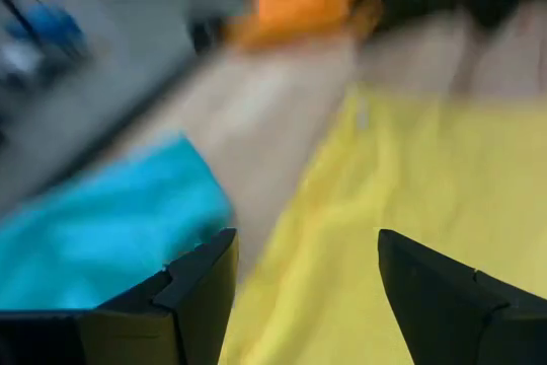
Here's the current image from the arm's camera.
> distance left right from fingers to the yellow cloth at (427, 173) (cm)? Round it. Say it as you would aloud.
right by eleven centimetres
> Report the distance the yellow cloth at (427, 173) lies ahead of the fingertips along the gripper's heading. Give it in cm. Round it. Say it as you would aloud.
sixteen centimetres
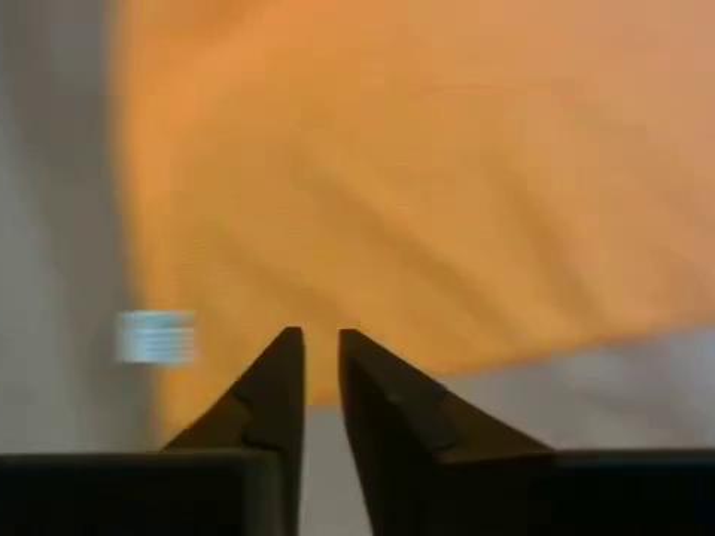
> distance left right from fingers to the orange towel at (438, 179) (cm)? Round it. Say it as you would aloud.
right by six centimetres
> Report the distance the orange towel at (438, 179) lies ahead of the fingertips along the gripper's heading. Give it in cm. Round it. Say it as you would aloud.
fourteen centimetres
